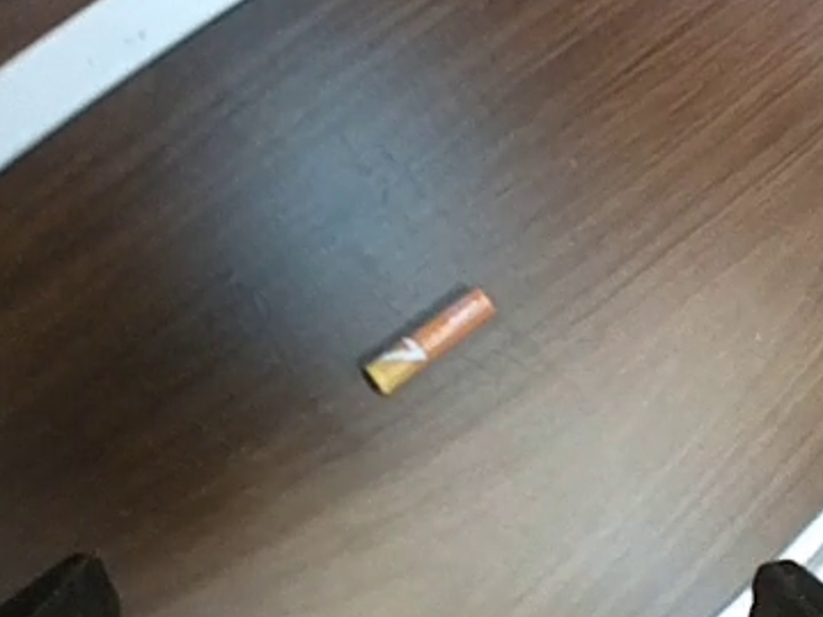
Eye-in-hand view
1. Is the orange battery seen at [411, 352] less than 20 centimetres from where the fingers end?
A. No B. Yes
B
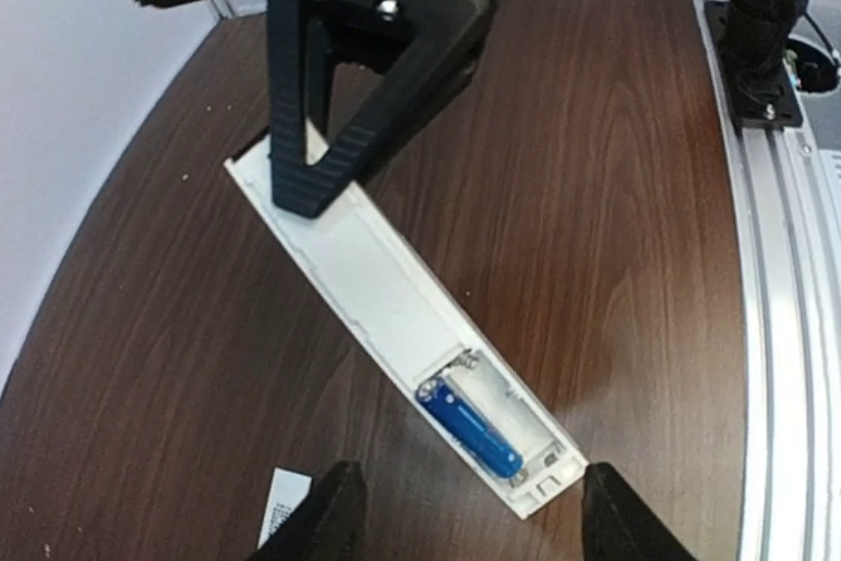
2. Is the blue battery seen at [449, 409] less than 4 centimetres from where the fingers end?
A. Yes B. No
B
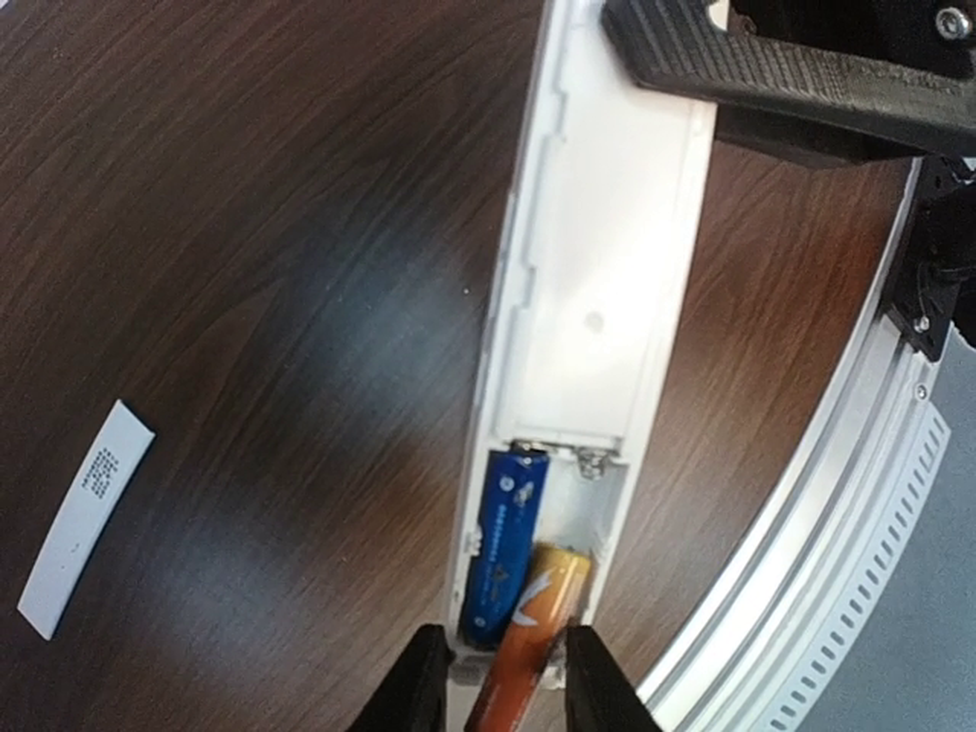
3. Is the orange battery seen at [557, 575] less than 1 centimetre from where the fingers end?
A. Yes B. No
B
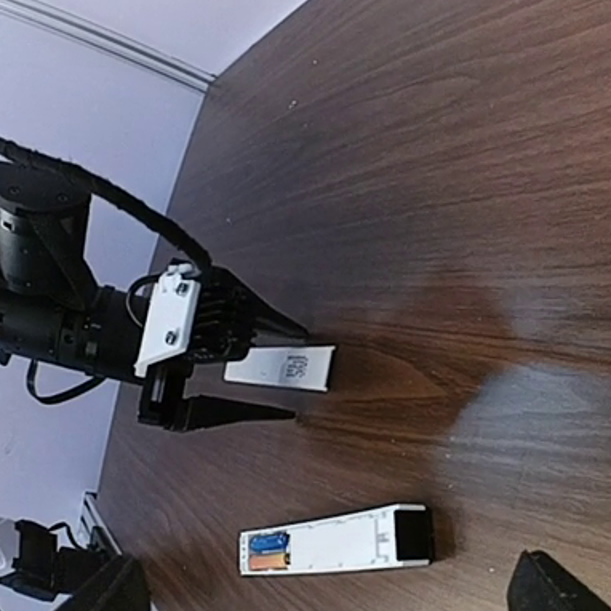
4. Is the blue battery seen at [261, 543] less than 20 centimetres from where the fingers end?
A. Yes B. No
B
